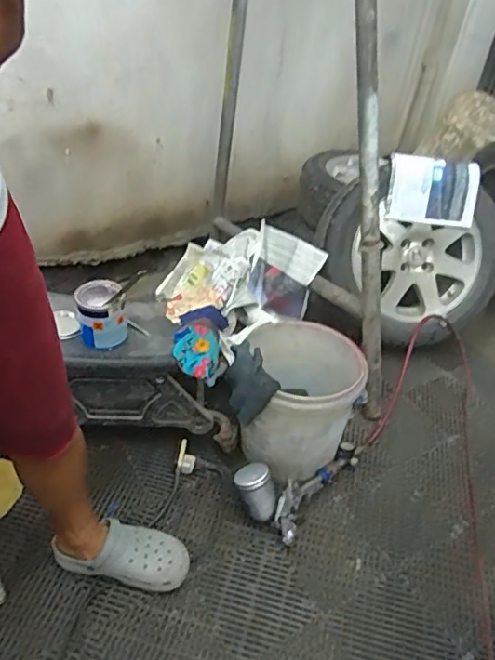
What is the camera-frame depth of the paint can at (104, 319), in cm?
117.5
